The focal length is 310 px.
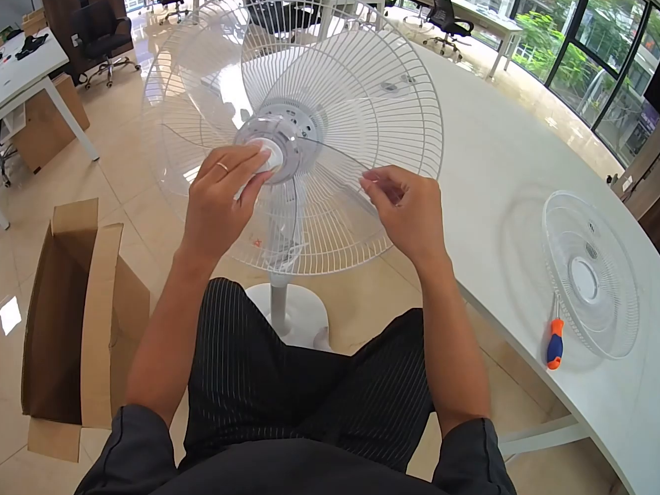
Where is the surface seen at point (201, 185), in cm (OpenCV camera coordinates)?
(-12.7, -6.2, 28.1)

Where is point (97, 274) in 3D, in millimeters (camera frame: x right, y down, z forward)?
(-647, 83, 673)

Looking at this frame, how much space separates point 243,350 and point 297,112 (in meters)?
0.468

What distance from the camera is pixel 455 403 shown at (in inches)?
12.78

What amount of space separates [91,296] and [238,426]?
555mm

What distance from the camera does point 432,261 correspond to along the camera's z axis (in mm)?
326

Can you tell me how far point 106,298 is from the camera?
2.127 ft

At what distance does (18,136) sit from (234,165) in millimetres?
2722

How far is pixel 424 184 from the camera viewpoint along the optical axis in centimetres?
31.4

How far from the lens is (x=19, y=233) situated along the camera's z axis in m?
1.267

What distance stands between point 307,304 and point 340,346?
0.230 metres

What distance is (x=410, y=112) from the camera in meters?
0.365

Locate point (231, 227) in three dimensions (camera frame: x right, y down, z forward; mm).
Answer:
(-103, -20, 309)

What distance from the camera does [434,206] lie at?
12.85 inches

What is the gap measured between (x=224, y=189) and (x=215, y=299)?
43.9 centimetres

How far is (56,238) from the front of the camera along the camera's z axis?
75.8cm

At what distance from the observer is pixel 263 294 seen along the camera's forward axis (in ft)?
3.647
